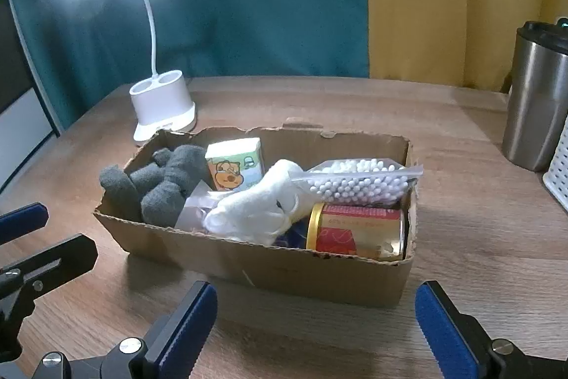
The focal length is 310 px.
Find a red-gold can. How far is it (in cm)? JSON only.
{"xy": [360, 230], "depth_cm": 19.1}
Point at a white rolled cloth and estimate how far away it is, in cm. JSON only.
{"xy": [260, 208], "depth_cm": 20.6}
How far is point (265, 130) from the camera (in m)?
0.27
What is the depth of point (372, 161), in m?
0.21
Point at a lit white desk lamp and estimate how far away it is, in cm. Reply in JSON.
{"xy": [164, 114], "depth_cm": 41.8}
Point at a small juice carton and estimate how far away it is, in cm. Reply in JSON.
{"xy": [235, 172], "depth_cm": 25.8}
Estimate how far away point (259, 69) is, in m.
0.53
